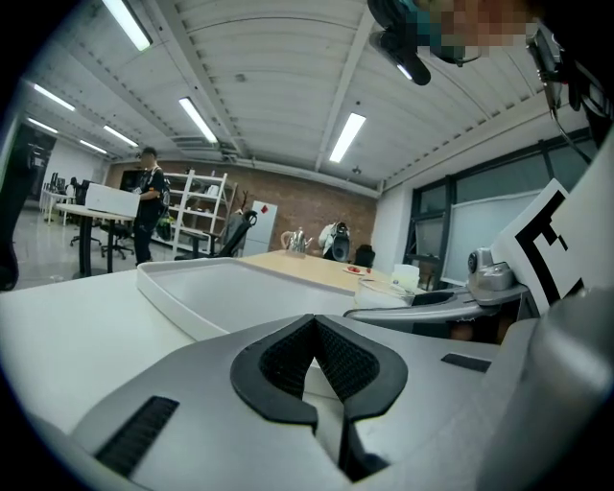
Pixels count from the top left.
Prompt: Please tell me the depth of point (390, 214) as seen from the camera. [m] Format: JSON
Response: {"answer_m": 3.10}

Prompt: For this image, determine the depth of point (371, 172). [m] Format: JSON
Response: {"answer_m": 3.12}

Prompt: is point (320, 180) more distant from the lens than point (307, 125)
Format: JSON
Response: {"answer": true}

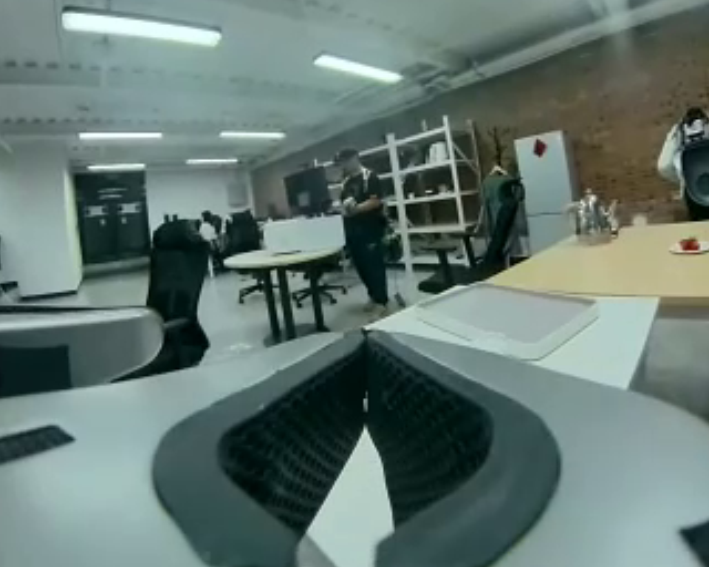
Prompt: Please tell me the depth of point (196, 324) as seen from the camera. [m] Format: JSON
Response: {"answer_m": 1.75}

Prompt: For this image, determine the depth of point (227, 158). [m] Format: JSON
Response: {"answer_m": 5.72}

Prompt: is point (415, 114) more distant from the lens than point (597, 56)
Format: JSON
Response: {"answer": true}

